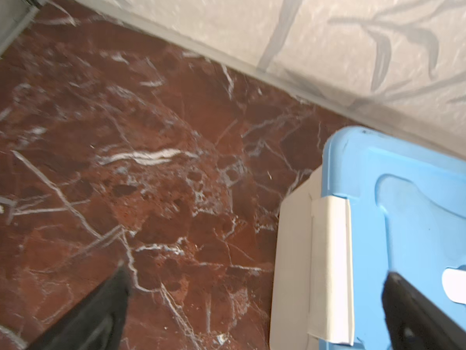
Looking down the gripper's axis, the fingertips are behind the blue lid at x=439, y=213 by 0.130 meters.
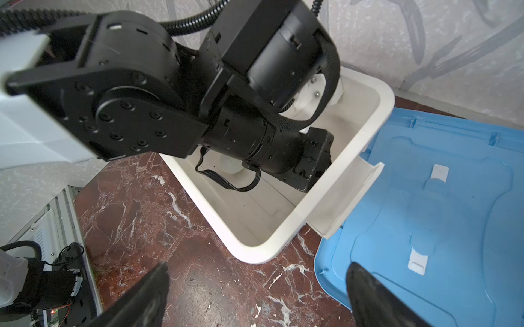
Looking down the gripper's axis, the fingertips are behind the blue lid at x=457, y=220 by 0.138 meters.
